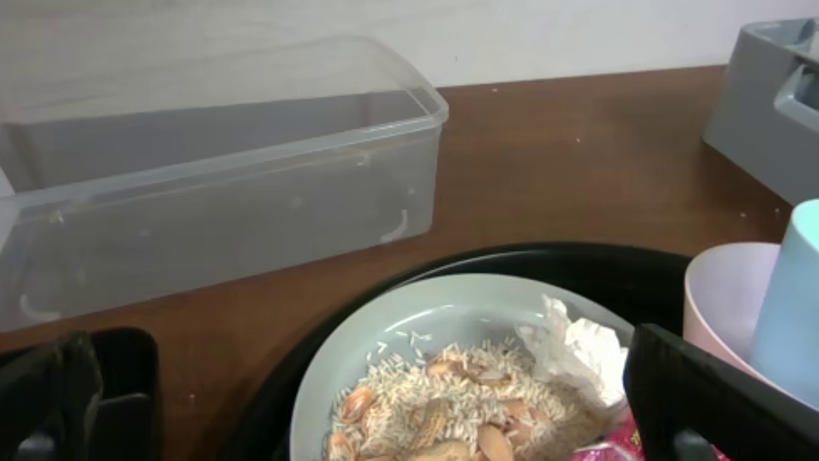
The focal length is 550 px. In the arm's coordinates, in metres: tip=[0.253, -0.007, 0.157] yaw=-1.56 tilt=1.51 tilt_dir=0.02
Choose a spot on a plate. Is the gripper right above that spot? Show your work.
Plate: at (382, 339)
Where the gripper would land: below the image
Gap right in the image ≈ 0.001 m
Gap up in the image ≈ 0.146 m
Image right, in the arm's axes = (cos(yaw), sin(yaw)) = (cos(-1.56), sin(-1.56)) = (0.011, -1.000)
Image up, in the arm's axes = (-sin(yaw), cos(yaw)) = (1.000, 0.011)
Move = gap right × image right + gap up × image up = 0.001 × (0.011, -1.000) + 0.146 × (1.000, 0.011) = (0.146, 0.001) m
New position = tip + move = (0.253, -0.007) + (0.146, 0.001) = (0.399, -0.006) m
Distance to move = √(0.146² + 0.001²) = 0.146 m
Lined up (within 0.02 m)? 0.146 ≥ 0.02, so no
